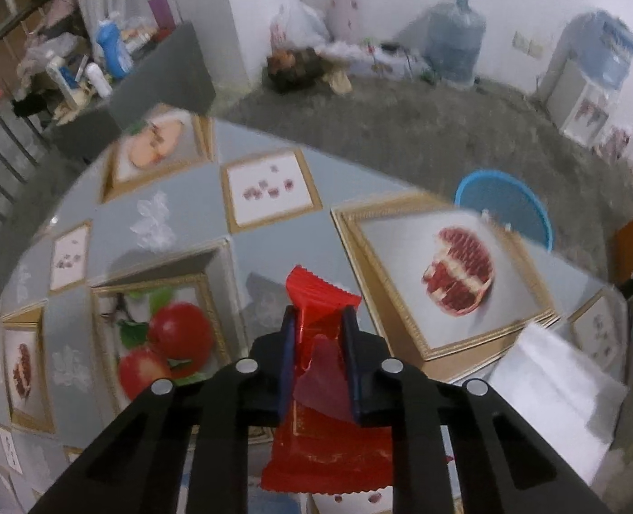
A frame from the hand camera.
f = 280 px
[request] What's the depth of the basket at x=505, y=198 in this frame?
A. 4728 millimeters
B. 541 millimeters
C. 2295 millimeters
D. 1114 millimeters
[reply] B. 541 millimeters
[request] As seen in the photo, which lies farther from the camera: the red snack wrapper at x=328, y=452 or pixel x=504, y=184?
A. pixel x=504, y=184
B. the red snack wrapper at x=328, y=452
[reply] A. pixel x=504, y=184
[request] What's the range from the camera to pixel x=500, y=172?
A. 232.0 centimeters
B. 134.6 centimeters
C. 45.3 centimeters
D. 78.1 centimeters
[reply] D. 78.1 centimeters
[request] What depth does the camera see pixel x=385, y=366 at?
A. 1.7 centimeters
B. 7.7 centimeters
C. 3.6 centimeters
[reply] B. 7.7 centimeters
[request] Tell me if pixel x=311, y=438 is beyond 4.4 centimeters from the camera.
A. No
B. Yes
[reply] B. Yes
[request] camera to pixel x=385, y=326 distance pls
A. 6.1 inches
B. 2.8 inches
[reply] A. 6.1 inches
